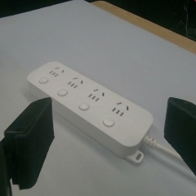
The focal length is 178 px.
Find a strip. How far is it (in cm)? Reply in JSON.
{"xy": [91, 104], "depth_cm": 25.3}
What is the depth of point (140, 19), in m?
0.553
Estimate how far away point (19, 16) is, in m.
0.523
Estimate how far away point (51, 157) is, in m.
0.230
